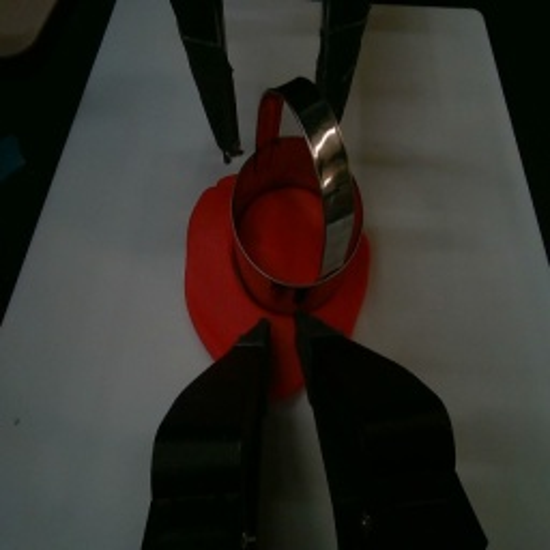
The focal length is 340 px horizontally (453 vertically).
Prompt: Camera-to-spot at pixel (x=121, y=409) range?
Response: approx. 14.8 cm

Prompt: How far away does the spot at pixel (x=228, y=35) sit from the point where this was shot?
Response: approx. 23.8 cm

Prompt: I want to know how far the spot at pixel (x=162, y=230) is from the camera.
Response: approx. 18.0 cm

